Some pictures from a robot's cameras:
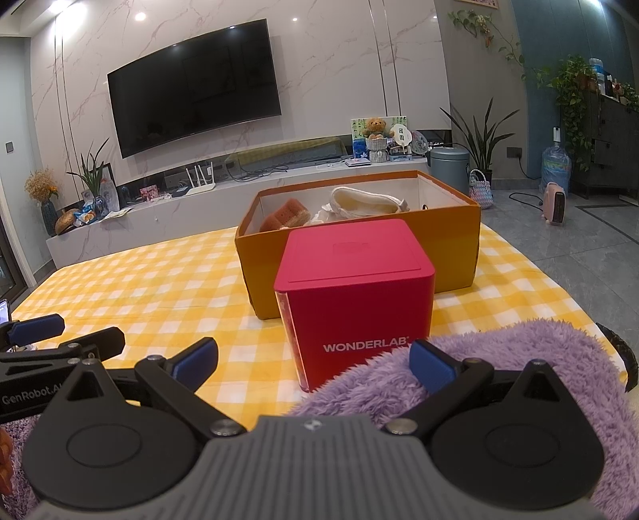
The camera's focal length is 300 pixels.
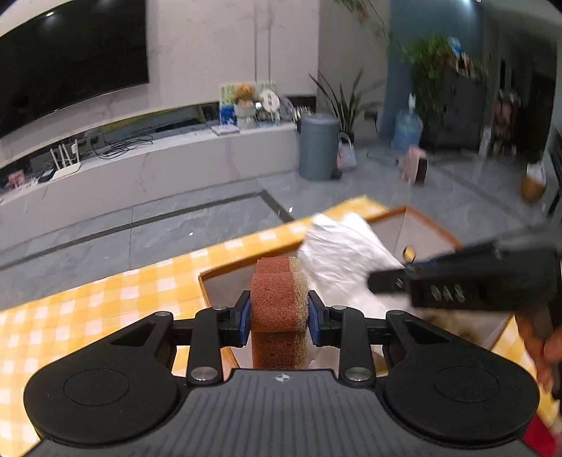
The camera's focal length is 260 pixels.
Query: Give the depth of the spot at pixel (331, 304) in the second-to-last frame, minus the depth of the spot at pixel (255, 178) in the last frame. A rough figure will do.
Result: -1.5 meters
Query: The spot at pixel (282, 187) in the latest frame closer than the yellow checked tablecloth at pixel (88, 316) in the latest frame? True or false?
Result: false
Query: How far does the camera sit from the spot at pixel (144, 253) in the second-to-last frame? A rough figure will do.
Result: roughly 0.7 meters
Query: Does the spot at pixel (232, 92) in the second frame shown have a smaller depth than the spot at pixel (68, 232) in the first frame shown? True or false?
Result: true
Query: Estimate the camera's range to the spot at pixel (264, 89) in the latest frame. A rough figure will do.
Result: roughly 1.6 meters
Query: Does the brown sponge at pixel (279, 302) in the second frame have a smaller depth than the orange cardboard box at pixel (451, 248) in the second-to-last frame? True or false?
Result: true
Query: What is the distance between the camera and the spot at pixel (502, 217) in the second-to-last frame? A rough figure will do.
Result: roughly 1.5 meters
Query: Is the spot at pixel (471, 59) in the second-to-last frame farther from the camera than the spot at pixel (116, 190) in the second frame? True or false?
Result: true
